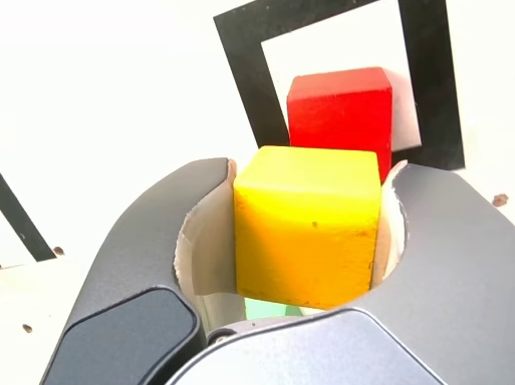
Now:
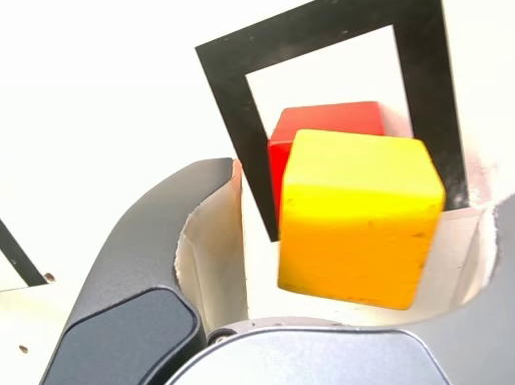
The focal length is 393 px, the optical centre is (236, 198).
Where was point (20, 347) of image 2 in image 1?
[24, 326]
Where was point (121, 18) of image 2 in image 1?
out of view
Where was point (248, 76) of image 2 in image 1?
[263, 44]
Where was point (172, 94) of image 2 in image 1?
[189, 63]
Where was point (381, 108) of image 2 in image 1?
[386, 74]
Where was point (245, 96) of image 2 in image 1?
[260, 64]
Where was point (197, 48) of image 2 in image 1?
[215, 18]
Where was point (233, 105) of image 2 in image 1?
[247, 73]
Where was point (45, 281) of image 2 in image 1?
[54, 255]
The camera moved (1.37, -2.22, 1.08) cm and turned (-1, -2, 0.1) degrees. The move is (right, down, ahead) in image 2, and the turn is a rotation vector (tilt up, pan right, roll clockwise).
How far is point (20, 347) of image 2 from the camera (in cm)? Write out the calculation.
Match in image 1: (24, 326)
Lens distortion: small
With the camera's turn undone = (24, 326) rotated by (1, 2, -0.1) degrees = (43, 317)
Disparity in y = 317 - 347 = -30 px
Pixels from centre = 317 - 198 = 119 px
Depth = (focal length × move down - pixels from centre × move ahead) / disparity = (393 × (-2.22) - 119 × 1.08) / (-30) = (-872.46 - 128.52) / (-30) = -1000.98 / (-30) = 33.4 cm
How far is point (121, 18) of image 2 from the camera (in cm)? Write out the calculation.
Match in image 1: out of view, so can't triangulate
Depth ≈ 17.2 cm
